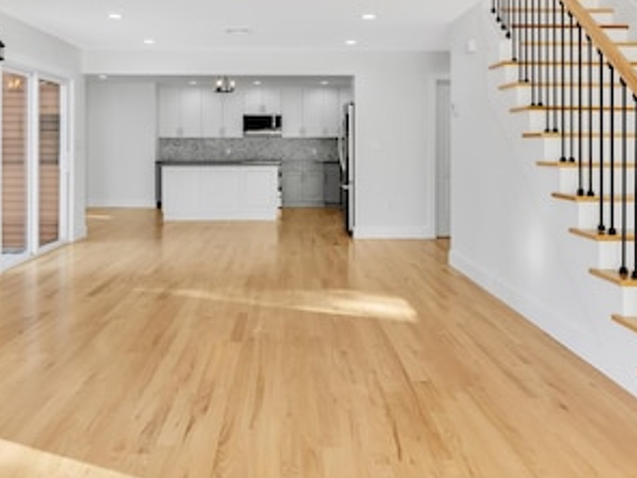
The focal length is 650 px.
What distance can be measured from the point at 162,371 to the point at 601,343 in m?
2.14

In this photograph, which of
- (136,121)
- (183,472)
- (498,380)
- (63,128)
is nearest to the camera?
(183,472)

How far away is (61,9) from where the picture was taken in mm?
5432

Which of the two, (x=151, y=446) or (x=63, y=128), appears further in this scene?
(x=63, y=128)

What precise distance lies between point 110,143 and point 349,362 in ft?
30.4

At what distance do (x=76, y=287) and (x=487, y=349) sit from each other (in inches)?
126

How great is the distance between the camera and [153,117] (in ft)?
37.5

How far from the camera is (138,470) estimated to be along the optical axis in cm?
225

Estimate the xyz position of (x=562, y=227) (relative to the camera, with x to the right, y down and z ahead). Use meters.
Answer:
(1.38, -0.08, 3.80)

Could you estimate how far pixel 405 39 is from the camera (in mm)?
7169

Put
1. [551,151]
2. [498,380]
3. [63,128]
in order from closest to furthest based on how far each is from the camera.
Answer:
[498,380] → [551,151] → [63,128]

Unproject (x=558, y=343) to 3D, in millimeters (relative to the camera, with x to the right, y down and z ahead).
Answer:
(1325, 561, 3796)

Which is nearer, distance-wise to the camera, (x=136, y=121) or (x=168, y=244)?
(x=168, y=244)

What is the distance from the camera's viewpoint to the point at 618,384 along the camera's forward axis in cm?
314

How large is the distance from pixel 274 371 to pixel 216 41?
16.4ft

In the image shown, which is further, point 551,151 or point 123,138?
point 123,138

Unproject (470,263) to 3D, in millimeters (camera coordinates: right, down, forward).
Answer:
(1283, 187, 5709)

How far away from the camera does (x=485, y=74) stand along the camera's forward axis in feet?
16.7

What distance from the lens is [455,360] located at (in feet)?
11.4

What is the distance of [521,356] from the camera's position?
3572 millimetres

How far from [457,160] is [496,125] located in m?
1.07

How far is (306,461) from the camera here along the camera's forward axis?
2.34 m

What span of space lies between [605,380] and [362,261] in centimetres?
356
